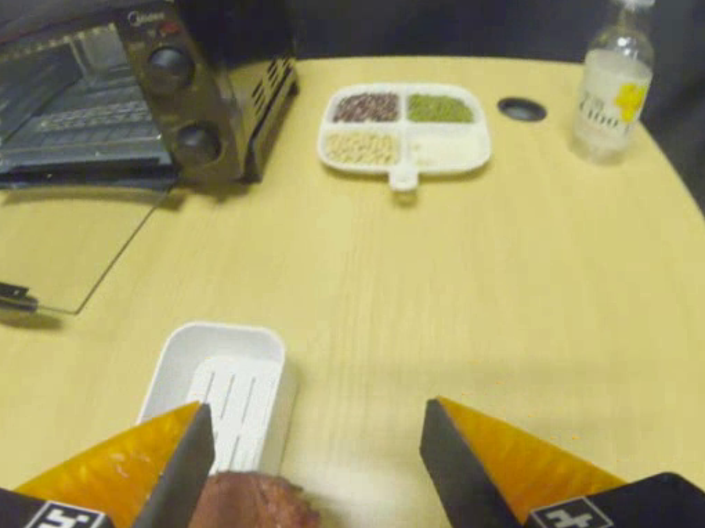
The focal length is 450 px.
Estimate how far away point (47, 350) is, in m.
0.283
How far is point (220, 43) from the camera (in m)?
0.301
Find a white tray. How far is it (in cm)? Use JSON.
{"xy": [445, 148], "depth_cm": 37.8}
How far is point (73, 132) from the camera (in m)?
0.453
